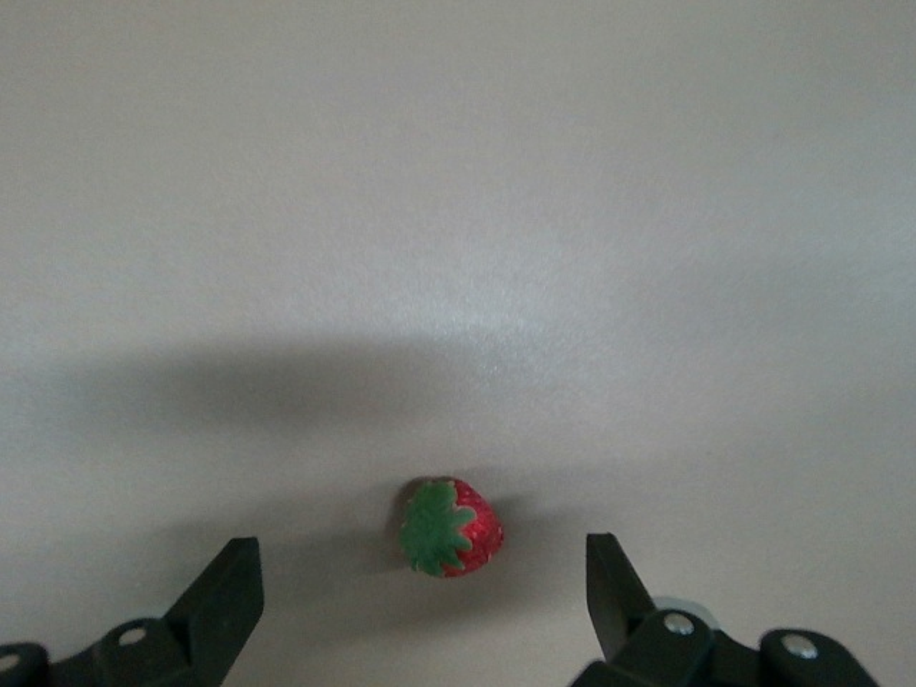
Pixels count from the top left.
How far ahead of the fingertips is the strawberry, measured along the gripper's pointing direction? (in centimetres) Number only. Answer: 1.3
